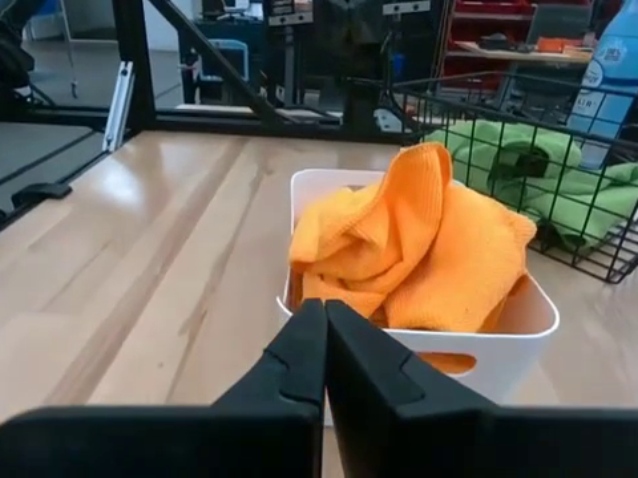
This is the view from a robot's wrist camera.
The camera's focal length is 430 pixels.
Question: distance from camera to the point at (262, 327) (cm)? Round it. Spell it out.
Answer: Thirty centimetres

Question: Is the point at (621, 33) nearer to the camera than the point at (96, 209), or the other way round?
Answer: The point at (96, 209)

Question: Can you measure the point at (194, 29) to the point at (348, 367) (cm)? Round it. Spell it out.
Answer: Sixty-seven centimetres

